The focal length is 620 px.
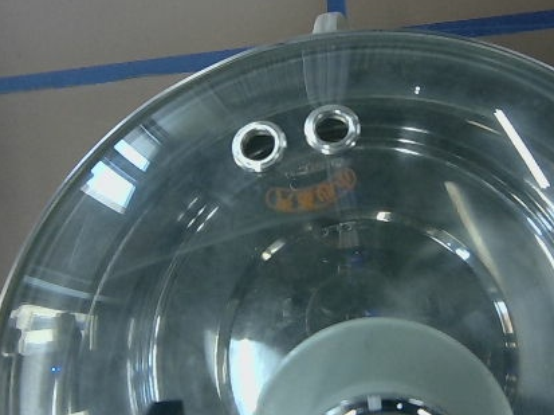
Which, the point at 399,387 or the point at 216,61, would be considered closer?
the point at 399,387

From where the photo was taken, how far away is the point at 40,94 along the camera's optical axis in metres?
0.343

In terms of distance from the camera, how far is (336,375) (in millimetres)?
148

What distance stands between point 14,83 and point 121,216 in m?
0.181

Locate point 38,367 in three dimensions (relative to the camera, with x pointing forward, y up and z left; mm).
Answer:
(201, -49, 74)

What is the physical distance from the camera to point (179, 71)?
0.335 m

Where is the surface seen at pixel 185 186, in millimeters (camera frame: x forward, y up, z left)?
(211, 7, 30)

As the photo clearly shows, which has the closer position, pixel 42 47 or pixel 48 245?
pixel 48 245

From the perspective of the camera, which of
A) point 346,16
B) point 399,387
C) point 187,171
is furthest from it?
point 346,16

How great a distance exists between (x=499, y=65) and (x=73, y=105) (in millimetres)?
240

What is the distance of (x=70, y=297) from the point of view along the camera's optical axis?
0.203 metres

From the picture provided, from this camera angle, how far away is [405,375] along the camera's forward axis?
144 millimetres

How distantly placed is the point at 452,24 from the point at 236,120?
17.3 cm

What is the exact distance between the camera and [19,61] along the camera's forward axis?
1.133 ft

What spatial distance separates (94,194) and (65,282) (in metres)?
0.029

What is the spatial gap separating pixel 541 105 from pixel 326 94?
6.7 centimetres

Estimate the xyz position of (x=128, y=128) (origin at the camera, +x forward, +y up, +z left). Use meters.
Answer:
(0.195, 0.025, 0.046)

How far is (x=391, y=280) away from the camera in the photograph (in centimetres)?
22.5

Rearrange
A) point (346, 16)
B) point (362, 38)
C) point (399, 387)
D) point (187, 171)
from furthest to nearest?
point (346, 16), point (187, 171), point (362, 38), point (399, 387)

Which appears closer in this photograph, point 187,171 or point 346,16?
point 187,171

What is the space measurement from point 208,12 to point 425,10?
11.7cm

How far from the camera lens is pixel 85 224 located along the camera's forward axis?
0.657 feet

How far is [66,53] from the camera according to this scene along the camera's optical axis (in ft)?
1.124
